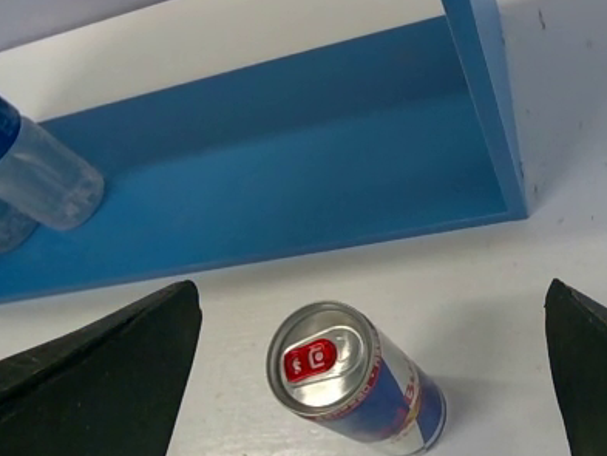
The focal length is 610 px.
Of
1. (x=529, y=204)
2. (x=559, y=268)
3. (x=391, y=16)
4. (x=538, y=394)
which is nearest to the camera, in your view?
(x=538, y=394)

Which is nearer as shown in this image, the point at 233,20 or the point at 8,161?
the point at 8,161

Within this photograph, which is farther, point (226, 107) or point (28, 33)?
point (28, 33)

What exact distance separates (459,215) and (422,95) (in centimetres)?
11.4

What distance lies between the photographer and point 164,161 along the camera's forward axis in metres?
0.559

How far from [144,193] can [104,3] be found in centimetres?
29.2

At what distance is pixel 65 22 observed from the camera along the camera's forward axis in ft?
2.454

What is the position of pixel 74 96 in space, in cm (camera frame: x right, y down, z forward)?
(-24.0, -14.0, 68.3)

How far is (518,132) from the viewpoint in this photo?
0.425 m

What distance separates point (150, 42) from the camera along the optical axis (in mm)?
670

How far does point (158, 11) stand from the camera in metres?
0.693

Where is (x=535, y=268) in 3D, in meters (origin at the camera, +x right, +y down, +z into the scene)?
(0.149, 0.026, 0.374)

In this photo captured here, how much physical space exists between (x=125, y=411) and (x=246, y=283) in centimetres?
35.3

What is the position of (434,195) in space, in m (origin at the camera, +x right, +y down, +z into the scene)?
(0.093, -0.023, 0.422)

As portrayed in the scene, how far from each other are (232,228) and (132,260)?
94 millimetres

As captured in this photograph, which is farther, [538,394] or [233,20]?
[233,20]

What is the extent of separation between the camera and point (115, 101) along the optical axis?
0.645 meters

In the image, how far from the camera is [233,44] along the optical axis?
60.8 centimetres

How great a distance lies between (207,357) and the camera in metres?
0.454

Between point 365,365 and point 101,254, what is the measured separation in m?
0.345

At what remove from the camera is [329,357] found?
26.4 centimetres

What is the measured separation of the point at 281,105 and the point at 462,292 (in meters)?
0.236

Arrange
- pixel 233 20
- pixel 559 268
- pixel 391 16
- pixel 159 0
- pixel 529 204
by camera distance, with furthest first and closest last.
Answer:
pixel 159 0, pixel 233 20, pixel 391 16, pixel 529 204, pixel 559 268
